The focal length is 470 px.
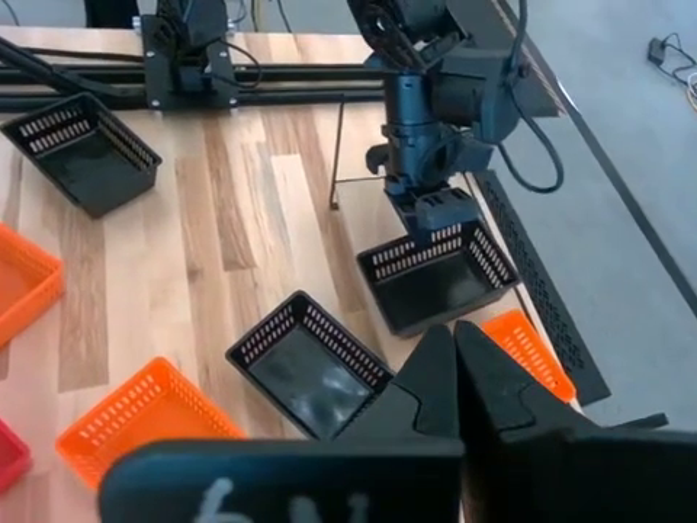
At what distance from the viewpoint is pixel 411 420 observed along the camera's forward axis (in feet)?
0.20

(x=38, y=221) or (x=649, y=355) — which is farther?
(x=649, y=355)

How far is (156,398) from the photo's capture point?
0.52 meters

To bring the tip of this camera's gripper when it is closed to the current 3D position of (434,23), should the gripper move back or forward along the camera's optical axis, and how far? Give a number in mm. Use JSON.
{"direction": "forward", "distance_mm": 304}

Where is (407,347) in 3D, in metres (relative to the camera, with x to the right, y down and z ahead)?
(0.075, 0.108, 0.582)

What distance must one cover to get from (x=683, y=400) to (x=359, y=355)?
158.5 cm

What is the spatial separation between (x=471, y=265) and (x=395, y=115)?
9.74 inches

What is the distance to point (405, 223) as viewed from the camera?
0.50 metres

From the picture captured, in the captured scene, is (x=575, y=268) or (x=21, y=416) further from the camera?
(x=575, y=268)

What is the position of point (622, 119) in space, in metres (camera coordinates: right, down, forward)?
(1.447, -0.751, 2.327)

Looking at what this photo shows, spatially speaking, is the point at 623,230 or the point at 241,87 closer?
the point at 241,87

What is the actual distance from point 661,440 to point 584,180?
2298 mm

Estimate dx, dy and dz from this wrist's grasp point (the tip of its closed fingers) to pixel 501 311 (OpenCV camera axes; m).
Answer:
(0.177, 0.046, 0.486)

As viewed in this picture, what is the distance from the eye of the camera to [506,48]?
0.40 meters

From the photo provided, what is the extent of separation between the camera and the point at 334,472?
0.116 ft

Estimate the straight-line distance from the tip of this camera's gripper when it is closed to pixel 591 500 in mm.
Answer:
67

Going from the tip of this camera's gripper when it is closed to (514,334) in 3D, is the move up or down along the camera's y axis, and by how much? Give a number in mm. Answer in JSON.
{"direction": "down", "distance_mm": 65}

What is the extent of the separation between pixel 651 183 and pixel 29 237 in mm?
2393

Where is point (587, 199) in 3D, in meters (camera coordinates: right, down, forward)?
(1.061, -0.275, 1.977)

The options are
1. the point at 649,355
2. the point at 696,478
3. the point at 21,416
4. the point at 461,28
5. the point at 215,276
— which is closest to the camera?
the point at 696,478

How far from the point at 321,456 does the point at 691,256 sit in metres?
2.40

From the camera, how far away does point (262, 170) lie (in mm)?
703

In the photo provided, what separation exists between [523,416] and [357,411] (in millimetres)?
506

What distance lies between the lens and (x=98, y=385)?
524 millimetres

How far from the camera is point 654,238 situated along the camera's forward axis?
6.265ft

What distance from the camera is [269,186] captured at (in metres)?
0.69

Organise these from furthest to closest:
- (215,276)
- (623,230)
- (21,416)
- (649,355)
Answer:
(623,230), (649,355), (215,276), (21,416)
